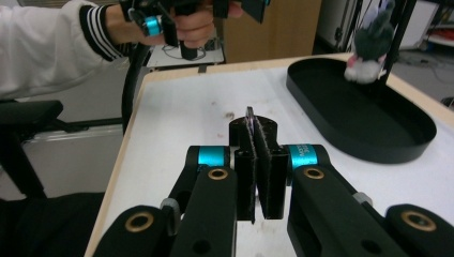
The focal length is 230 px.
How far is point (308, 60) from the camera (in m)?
0.519
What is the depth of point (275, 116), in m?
0.403
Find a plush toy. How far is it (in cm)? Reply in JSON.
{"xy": [373, 40], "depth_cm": 36.0}
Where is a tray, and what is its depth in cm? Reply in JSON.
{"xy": [366, 119], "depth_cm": 38.4}
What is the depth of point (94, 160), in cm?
126.3
